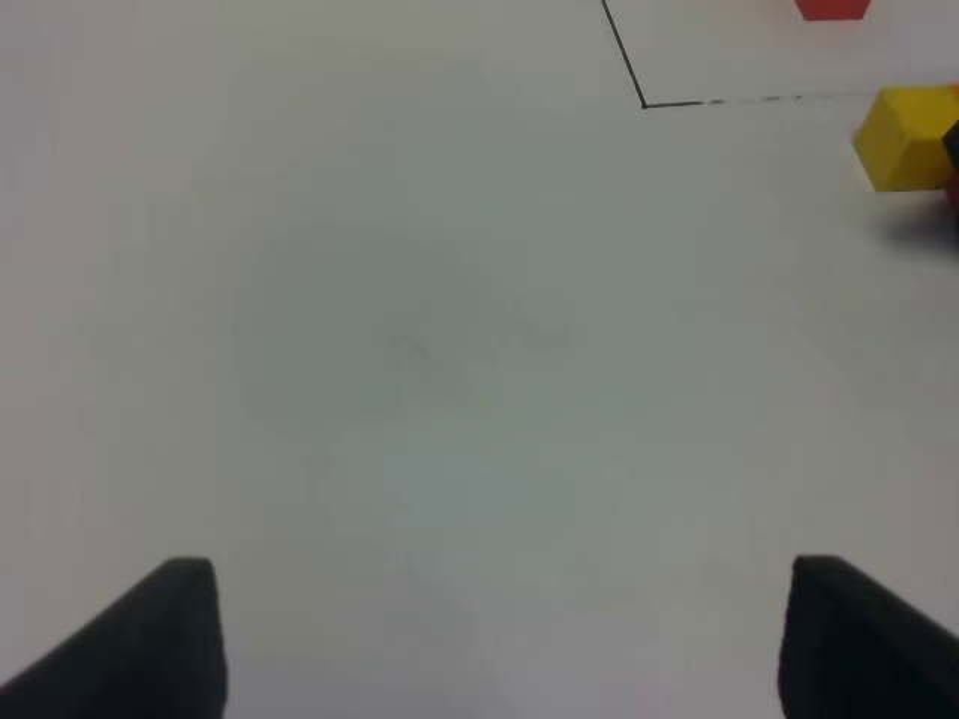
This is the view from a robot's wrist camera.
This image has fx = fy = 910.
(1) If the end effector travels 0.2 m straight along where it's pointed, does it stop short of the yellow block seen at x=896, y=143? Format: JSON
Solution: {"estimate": true}
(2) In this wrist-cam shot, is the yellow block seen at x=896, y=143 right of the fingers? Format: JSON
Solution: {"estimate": true}
